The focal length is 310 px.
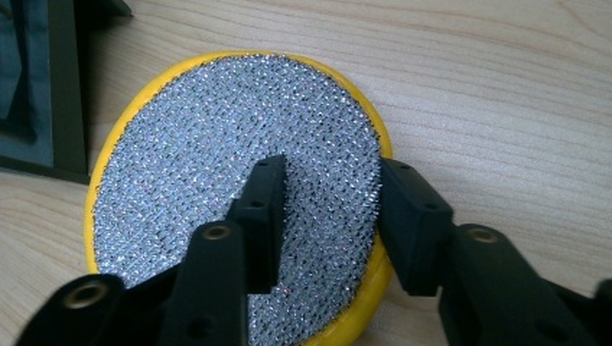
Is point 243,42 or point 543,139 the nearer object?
point 543,139

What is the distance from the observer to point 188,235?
0.313ft

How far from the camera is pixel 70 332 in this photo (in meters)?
0.046

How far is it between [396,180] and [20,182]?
184 mm

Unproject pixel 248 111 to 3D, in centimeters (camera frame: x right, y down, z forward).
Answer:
(-1.8, -2.0, 10.2)

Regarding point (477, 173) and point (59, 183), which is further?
point (59, 183)

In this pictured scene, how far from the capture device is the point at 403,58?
129 millimetres

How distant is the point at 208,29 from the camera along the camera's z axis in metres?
0.155

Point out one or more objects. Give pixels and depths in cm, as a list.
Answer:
- yellow scrubber [197,162]: 10.1 cm

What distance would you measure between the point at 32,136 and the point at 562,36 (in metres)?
0.218

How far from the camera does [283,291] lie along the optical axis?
90 mm

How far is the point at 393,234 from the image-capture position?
0.081 meters

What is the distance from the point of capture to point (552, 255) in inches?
4.12

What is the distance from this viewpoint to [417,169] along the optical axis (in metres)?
0.119

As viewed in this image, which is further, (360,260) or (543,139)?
(543,139)

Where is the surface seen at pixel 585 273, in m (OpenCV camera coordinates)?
(0.091, 0.033, 0.102)

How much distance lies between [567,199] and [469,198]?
31mm

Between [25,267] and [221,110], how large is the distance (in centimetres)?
13.1
